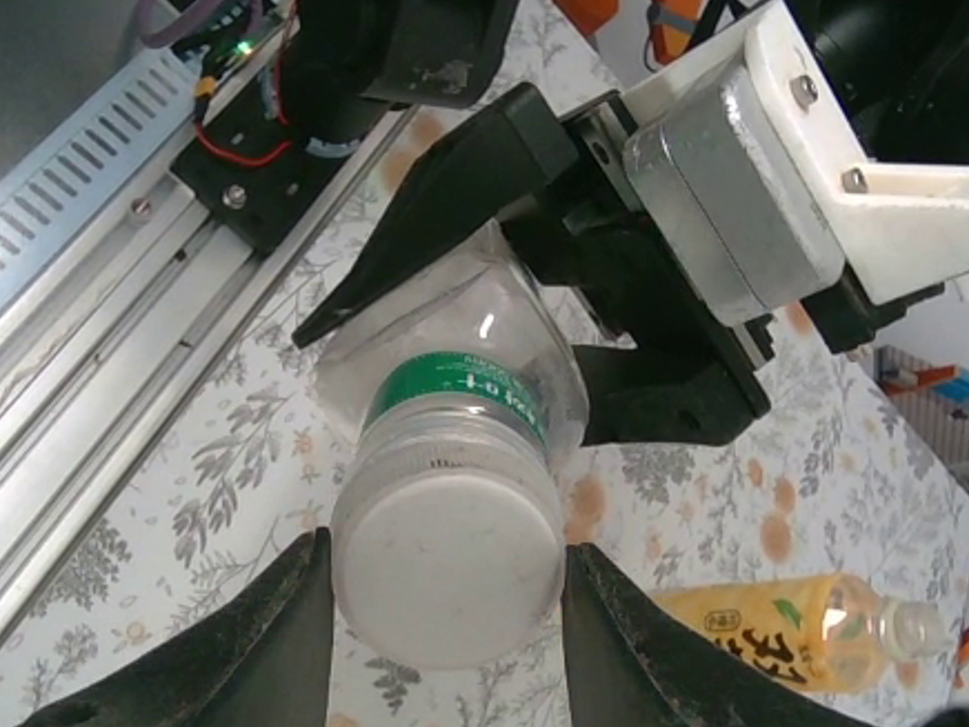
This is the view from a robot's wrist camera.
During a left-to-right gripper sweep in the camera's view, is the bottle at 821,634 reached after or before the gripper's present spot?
after
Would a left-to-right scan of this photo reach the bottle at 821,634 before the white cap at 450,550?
no
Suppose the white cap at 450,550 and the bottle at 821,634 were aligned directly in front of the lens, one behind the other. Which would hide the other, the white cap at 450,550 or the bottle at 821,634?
the white cap
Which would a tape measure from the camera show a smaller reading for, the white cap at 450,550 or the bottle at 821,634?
the white cap
